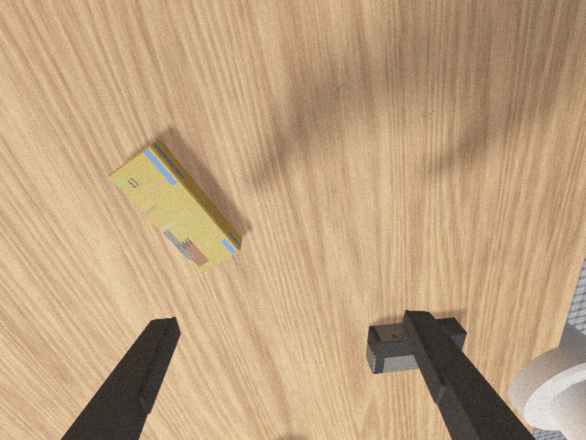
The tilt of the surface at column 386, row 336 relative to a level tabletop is 89 degrees.
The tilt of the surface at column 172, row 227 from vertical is 90 degrees.
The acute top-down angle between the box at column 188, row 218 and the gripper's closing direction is 59 degrees.
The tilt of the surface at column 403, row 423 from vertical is 90 degrees.
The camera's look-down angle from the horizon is 65 degrees.
